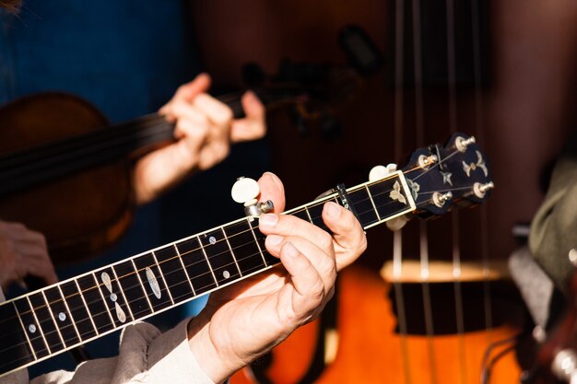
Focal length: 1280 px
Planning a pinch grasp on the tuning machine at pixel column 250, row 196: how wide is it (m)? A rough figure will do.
Approximately 0.02 m.
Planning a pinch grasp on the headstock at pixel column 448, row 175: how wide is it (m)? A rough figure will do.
Approximately 0.07 m.
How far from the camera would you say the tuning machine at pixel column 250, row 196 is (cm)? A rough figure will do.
Maybe 100 cm.
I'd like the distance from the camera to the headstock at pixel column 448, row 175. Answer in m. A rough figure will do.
I'd estimate 1.05 m.
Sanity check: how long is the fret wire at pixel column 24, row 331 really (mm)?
Around 49 mm, longest side.
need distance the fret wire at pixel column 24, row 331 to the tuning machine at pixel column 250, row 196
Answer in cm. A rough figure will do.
About 21 cm, straight-line.
